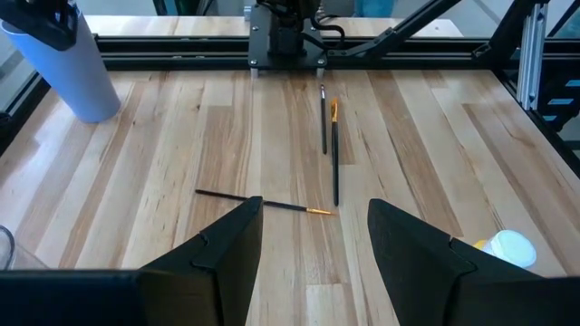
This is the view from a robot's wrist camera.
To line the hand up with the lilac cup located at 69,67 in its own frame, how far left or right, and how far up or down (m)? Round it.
0.27 meters to the left, then 0.05 meters up
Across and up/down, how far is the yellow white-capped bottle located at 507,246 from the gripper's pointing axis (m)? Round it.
0.14 meters to the right, then 0.07 meters down
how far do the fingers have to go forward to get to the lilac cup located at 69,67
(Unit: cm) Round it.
26 centimeters
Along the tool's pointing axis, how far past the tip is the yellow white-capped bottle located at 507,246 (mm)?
76 millimeters
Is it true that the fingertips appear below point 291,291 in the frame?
no
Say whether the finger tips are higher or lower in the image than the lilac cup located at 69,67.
lower
